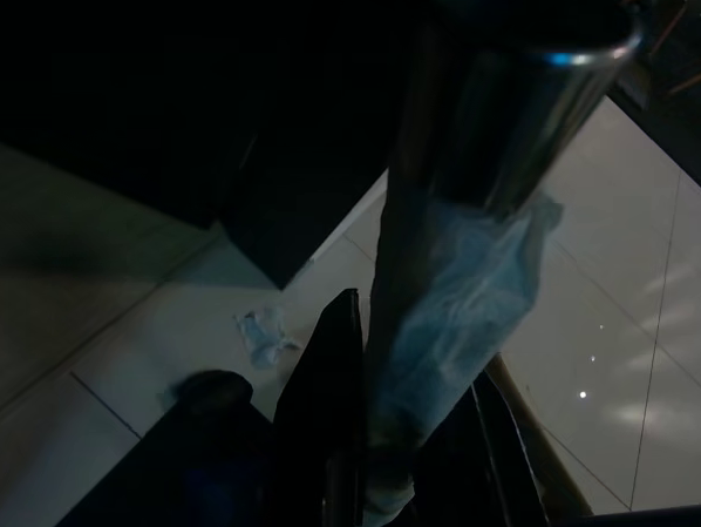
Estimate depth: the spot at (247, 311). I need it in mm. -> Approx. 763 mm
Estimate depth: the spot at (39, 175). I need it in mm. -> Approx. 808 mm
Estimate depth: the spot at (407, 475). I need it in mm. -> Approx. 72 mm
Estimate depth: the spot at (215, 370). I need it in mm. -> Approx. 685 mm
Estimate depth: the spot at (47, 184). I need it in mm. -> Approx. 803 mm
